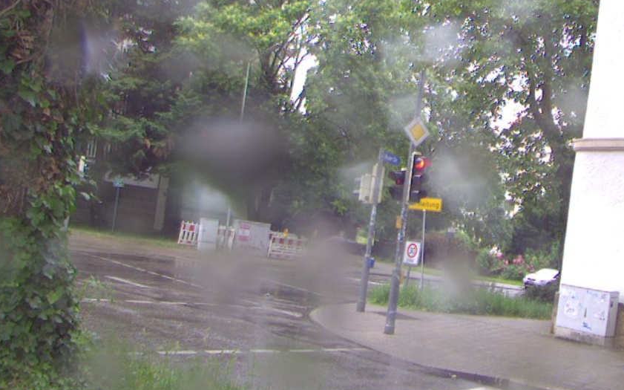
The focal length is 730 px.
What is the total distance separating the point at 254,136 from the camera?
115 ft

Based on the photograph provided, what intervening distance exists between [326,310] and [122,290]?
4436 mm

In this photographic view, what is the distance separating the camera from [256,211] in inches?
1617

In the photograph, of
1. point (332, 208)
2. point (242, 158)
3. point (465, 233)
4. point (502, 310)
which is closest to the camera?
point (502, 310)

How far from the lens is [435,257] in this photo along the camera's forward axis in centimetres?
5416

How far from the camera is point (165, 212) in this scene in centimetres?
4850

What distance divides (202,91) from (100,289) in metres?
29.4

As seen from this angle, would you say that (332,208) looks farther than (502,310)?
Yes

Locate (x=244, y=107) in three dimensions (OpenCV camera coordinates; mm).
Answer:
(-2930, -3719, 33588)

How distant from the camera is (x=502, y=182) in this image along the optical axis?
22.7 m

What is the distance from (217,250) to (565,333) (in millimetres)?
21528

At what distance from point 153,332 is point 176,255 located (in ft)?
67.9

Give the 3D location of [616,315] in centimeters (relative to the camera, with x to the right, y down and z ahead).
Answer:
(573, 217, 1311)

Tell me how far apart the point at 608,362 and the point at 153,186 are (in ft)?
131

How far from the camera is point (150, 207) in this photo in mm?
50066

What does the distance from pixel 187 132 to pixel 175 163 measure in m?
7.28

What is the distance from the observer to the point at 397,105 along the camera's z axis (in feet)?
119

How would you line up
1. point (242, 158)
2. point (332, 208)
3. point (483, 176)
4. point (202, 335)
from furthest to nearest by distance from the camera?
1. point (332, 208)
2. point (242, 158)
3. point (483, 176)
4. point (202, 335)

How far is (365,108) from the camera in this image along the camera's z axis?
118 feet

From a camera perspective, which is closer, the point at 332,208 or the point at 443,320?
the point at 443,320

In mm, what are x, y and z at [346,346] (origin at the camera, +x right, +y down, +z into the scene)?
(536, 2220, 11043)

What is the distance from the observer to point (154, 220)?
1968 inches

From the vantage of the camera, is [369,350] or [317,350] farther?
[369,350]
